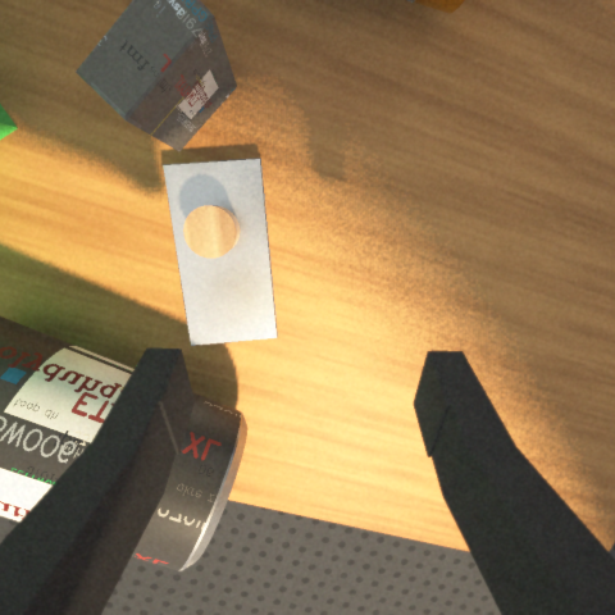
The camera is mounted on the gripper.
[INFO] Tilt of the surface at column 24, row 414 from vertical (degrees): 48
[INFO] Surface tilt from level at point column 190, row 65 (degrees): 90
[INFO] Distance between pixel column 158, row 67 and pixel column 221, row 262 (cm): 8.0
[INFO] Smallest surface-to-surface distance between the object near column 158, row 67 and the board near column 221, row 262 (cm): 0.5
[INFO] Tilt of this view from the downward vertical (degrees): 15
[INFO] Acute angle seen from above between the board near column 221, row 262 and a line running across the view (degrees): 86
